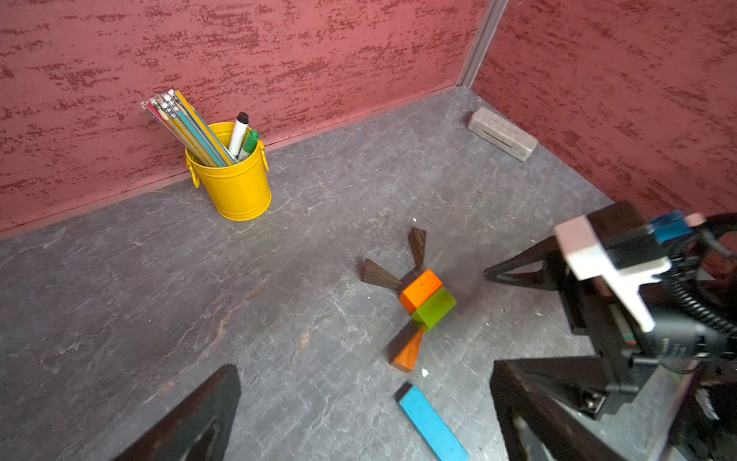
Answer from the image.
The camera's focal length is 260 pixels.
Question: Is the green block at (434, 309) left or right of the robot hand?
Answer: Right

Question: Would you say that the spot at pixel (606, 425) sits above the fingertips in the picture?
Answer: No

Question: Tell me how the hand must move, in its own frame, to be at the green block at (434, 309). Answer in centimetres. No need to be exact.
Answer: Right: 10 centimetres; down: 18 centimetres; forward: 22 centimetres

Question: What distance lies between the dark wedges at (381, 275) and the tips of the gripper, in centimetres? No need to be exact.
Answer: 29 centimetres

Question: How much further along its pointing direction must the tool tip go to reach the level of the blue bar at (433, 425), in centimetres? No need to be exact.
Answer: 12 centimetres

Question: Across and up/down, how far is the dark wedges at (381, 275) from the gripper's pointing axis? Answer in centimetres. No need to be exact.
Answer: Right: 2 centimetres; down: 15 centimetres

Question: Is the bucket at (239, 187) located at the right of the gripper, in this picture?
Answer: No

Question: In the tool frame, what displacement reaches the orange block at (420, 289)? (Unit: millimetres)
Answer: Right: 82 millimetres; down: 160 millimetres; forward: 242 millimetres

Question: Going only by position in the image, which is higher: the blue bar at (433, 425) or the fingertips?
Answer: The fingertips

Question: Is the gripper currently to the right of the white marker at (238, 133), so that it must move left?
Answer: Yes

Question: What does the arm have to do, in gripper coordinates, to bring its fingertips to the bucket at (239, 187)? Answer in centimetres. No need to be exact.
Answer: Left: 19 centimetres; down: 3 centimetres; forward: 31 centimetres

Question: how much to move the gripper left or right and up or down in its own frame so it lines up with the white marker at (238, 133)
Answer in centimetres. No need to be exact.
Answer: Left: 19 centimetres; up: 3 centimetres

